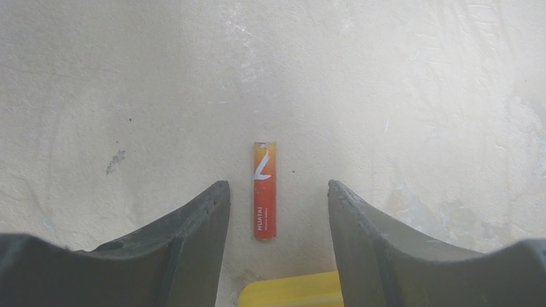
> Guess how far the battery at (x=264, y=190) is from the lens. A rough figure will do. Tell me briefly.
Approximately 15 centimeters.
